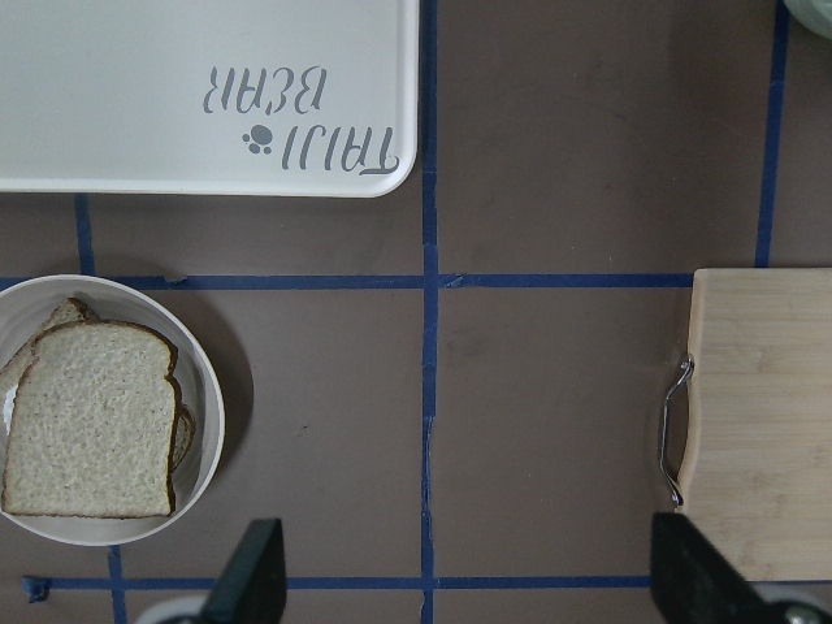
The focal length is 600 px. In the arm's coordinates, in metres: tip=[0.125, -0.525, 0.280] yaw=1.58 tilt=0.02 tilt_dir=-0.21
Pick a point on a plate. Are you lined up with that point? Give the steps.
Plate: at (27, 304)
Spot straight below the gripper: (438, 347)
Error right in the image ≈ -0.285 m
Error up in the image ≈ 0.038 m
Image right, in the arm's axes = (cos(yaw), sin(yaw)) = (cos(1.58), sin(1.58)) = (-0.009, 1.000)
Image up, in the arm's axes = (-sin(yaw), cos(yaw)) = (-1.000, -0.009)
Move = error right · image right + error up · image up = -0.285 · (-0.009, 1.000) + 0.038 · (-1.000, -0.009) = (-0.035, -0.285) m
Goal = tip + move = (0.125, -0.525) + (-0.035, -0.285) = (0.090, -0.810) m
Length of the move = √((-0.035)² + (-0.285)²) = 0.287 m
Lined up (within 0.02 m)? 0.287 ≥ 0.02, so no
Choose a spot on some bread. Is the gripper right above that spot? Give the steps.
Bread: at (96, 402)
Spot straight below the gripper: (438, 347)
Error right in the image ≈ -0.231 m
Error up in the image ≈ -0.027 m
Image right, in the arm's axes = (cos(yaw), sin(yaw)) = (cos(1.58), sin(1.58)) = (-0.009, 1.000)
Image up, in the arm's axes = (-sin(yaw), cos(yaw)) = (-1.000, -0.009)
Move = error right · image right + error up · image up = -0.231 · (-0.009, 1.000) + (-0.027) · (-1.000, -0.009) = (0.029, -0.231) m
Goal = tip + move = (0.125, -0.525) + (0.029, -0.231) = (0.154, -0.756) m
Length of the move = √(0.029² + (-0.231)²) = 0.233 m
Lined up (within 0.02 m)? 0.233 ≥ 0.02, so no
